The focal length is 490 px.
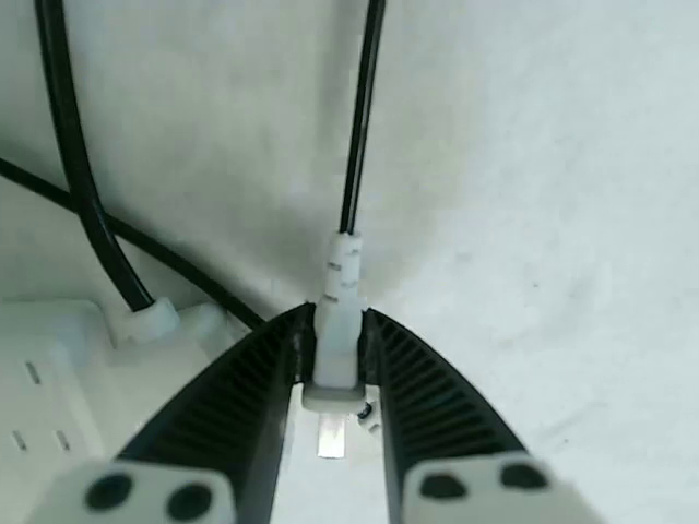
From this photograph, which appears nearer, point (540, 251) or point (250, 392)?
point (250, 392)

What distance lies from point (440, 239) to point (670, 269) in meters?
0.058

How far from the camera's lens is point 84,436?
130 millimetres

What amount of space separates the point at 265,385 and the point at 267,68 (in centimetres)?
6.7

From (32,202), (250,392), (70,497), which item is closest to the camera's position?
(70,497)

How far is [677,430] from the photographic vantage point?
0.149 metres

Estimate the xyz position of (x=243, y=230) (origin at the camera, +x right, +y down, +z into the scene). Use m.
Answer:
(-0.025, -0.006, 0.123)

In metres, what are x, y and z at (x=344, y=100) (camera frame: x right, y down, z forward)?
(0.000, -0.033, 0.108)

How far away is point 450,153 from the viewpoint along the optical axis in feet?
0.372

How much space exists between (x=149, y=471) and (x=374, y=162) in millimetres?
76

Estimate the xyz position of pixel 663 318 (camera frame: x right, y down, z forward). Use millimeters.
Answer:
(85, 17, 131)

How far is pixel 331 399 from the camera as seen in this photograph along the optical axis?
117 mm

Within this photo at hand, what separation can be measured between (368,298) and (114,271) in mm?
63

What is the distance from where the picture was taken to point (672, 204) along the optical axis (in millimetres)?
117

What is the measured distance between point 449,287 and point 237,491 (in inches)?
2.91

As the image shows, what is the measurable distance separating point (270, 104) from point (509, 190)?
59 mm

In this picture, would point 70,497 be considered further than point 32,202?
No

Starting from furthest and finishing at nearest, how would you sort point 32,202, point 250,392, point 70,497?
point 32,202 → point 250,392 → point 70,497

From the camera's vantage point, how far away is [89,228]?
0.114 meters

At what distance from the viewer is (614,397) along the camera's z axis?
0.472ft

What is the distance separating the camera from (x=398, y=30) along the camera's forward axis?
102mm

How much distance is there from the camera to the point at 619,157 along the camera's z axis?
4.44 inches

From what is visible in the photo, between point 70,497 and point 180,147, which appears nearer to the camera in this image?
point 70,497
